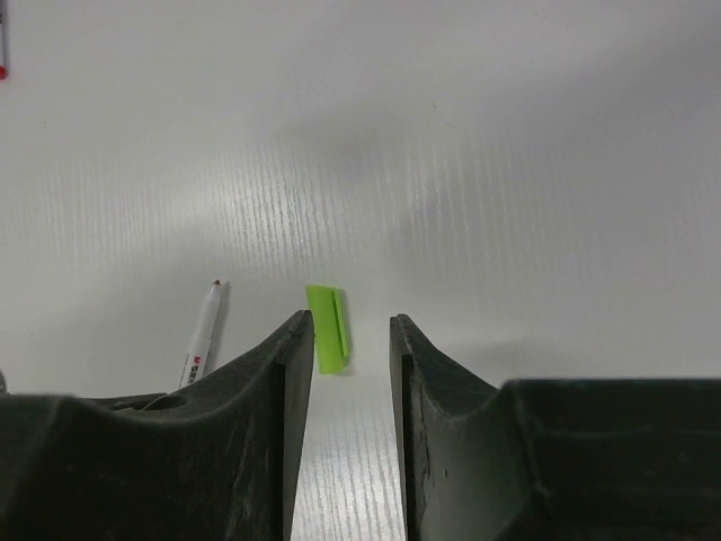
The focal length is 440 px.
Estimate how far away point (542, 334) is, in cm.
17.8
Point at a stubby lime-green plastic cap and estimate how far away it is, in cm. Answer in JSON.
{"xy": [328, 327], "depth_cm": 20.4}
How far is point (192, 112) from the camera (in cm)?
24.4
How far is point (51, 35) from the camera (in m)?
0.29
